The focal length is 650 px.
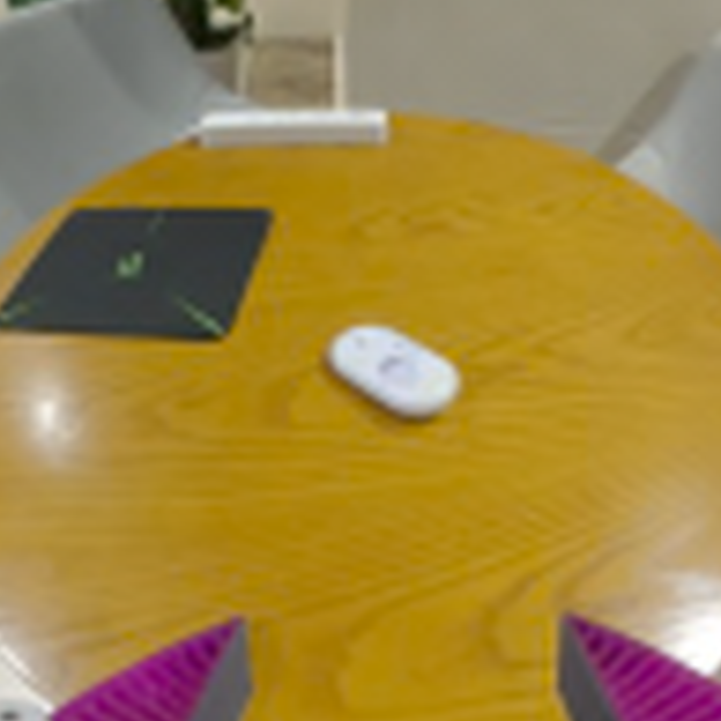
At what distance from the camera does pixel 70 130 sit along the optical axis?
119.7 centimetres

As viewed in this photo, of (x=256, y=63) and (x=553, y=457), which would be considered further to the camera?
(x=256, y=63)

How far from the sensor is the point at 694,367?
19.81 inches

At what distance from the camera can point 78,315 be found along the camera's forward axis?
55.3cm

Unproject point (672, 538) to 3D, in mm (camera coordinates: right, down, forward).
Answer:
(207, 118, 387)

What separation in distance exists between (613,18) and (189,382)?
3.630 ft

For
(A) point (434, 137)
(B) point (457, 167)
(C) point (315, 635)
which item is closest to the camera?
(C) point (315, 635)

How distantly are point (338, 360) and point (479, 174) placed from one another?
0.357m

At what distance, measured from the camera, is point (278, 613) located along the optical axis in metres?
0.361

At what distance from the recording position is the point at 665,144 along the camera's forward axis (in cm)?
110.5

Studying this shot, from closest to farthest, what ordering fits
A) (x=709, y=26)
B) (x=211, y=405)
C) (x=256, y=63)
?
(x=211, y=405), (x=709, y=26), (x=256, y=63)

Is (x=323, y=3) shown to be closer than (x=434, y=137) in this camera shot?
No

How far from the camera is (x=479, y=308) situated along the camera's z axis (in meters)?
0.556

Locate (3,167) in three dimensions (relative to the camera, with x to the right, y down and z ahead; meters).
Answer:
(-0.723, -0.391, 1.126)

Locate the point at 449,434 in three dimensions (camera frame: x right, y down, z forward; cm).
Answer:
(6.3, 5.2, 45.6)

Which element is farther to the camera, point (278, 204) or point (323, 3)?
point (323, 3)

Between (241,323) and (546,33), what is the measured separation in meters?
0.954

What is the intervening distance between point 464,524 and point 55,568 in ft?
0.885

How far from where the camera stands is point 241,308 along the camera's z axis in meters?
0.559

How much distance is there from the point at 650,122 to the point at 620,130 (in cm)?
7.2

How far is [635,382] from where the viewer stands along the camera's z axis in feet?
1.610

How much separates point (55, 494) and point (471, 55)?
109.6cm

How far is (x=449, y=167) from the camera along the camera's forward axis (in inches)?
29.23
